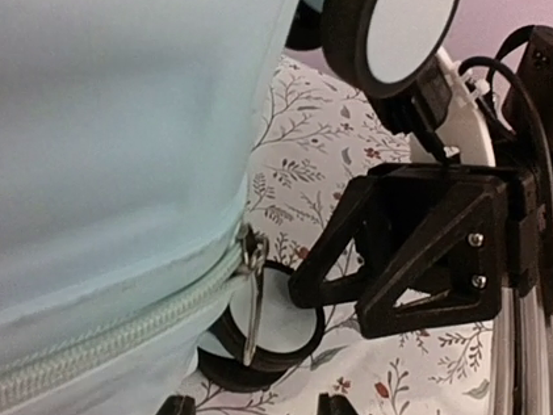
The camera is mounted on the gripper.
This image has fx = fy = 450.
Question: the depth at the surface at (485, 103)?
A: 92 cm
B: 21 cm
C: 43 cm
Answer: B

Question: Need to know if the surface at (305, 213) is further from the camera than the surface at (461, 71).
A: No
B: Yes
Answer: B

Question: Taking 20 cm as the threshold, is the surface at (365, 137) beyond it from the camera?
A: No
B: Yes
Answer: B

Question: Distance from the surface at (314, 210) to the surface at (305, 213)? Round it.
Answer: 1 cm

